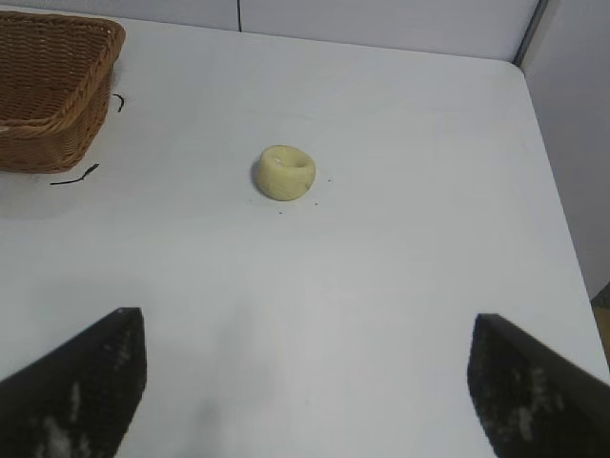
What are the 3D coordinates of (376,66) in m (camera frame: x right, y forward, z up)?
(0.090, 0.639, 0.198)

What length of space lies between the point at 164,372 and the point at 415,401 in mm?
180

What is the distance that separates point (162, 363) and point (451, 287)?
0.784ft

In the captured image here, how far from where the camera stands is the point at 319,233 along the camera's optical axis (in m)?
0.45

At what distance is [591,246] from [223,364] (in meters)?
0.67

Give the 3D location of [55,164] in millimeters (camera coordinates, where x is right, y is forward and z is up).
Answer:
(-231, 453, 49)

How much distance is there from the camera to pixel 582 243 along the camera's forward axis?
786mm

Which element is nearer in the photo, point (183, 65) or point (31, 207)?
point (31, 207)

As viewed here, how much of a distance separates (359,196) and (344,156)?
0.06m

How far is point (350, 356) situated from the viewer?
1.212 ft

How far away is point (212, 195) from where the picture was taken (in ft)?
1.55

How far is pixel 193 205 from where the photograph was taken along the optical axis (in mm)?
463

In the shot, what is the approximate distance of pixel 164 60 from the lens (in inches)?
24.44

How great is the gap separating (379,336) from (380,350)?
0.039 ft

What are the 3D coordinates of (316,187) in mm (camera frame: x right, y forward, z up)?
(9, 488, 31)

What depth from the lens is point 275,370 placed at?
1.179 ft

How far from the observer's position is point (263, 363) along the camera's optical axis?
363 millimetres

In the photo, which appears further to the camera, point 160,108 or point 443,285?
point 160,108

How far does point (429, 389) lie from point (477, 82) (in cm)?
41.6

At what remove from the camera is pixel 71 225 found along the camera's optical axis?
43.8 cm

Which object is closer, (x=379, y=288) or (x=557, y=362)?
(x=557, y=362)

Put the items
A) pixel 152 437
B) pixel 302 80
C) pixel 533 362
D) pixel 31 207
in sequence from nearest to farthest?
pixel 533 362 < pixel 152 437 < pixel 31 207 < pixel 302 80

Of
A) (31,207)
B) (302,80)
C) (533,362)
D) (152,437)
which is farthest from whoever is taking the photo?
(302,80)
